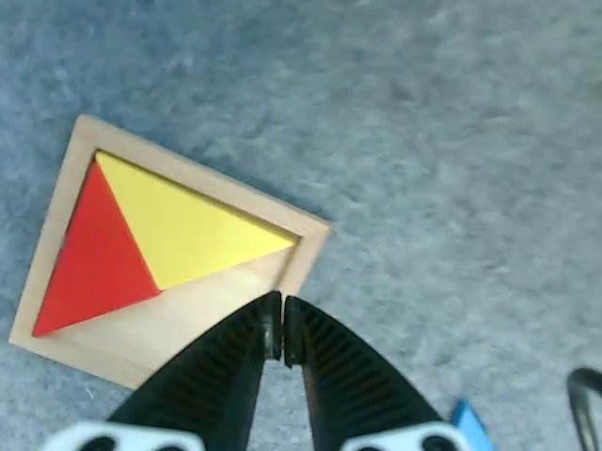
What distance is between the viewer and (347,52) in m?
0.19

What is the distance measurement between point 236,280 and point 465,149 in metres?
0.13

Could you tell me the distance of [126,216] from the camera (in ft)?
0.63

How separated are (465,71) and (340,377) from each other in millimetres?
154

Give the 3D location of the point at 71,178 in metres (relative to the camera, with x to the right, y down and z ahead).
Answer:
(-0.107, -0.021, 0.189)

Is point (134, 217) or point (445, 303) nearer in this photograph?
point (134, 217)

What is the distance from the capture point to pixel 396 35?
7.31 inches

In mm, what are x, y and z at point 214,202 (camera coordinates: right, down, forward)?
(-45, -11, 195)

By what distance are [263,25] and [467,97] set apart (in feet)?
0.31

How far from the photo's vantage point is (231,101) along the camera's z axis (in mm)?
191

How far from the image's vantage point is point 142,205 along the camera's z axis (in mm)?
192

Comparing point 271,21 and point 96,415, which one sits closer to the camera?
point 271,21

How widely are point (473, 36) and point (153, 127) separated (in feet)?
0.48

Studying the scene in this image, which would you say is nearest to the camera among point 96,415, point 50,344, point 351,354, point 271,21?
point 351,354

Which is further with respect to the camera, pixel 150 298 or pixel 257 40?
pixel 150 298

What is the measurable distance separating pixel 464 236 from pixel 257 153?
0.11m

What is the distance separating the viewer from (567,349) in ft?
0.76

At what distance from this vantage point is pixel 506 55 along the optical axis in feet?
0.62

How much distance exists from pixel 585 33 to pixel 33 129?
25.0cm

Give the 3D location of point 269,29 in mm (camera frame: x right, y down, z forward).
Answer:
(-19, -85, 183)

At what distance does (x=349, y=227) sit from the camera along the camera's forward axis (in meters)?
0.21

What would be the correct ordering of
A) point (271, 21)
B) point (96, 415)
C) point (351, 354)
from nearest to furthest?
point (351, 354), point (271, 21), point (96, 415)

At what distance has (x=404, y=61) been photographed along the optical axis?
18.9 cm
